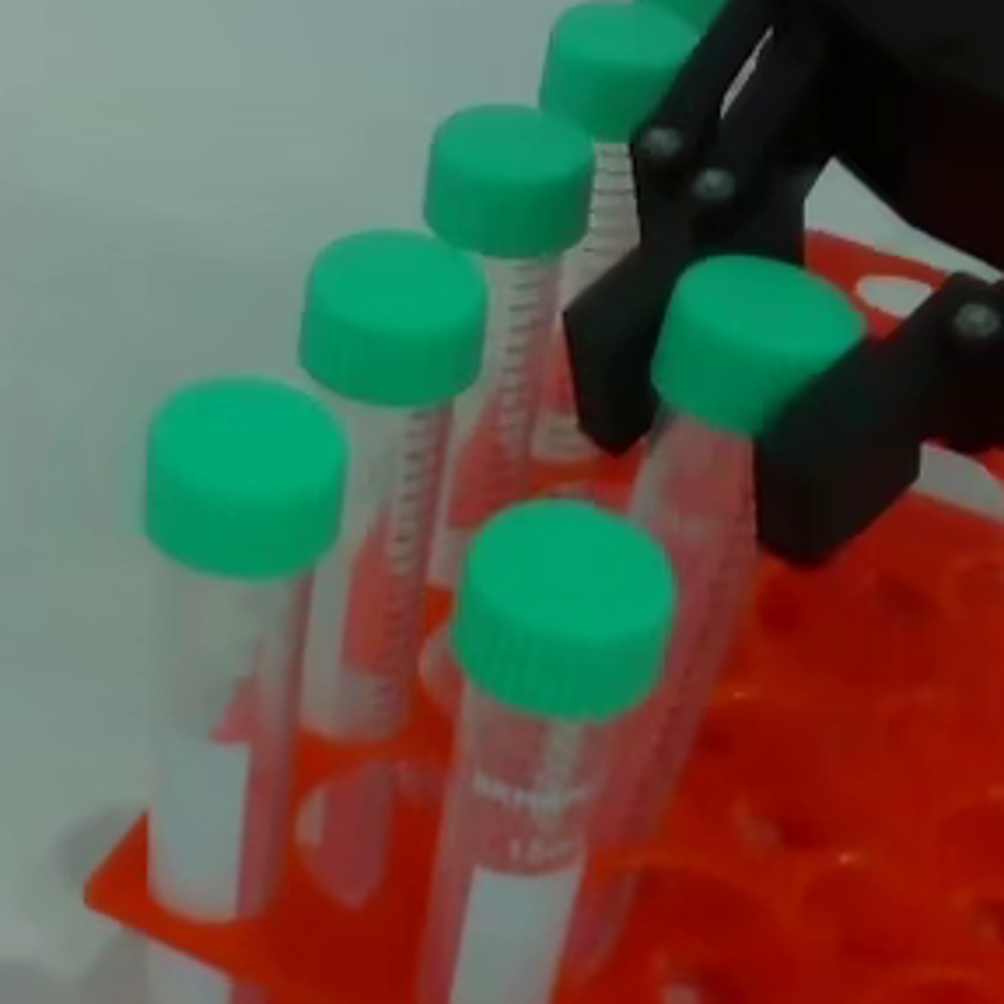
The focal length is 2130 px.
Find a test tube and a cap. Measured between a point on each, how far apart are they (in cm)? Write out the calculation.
Test tube: pixel (243, 456), depth ~ 20.9 cm
Cap: pixel (561, 631), depth ~ 19.5 cm
Difference across the image ~ 3.5 cm
Depth difference = 20.9 - 19.5 = 1.4 cm
Total distance = sqrt(difference across the image**2 + depth difference**2) = sqrt(3.5**2 + 1.4**2) = 3.8 cm
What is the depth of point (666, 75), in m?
0.275
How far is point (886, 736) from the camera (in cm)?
29.2
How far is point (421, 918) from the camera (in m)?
0.249
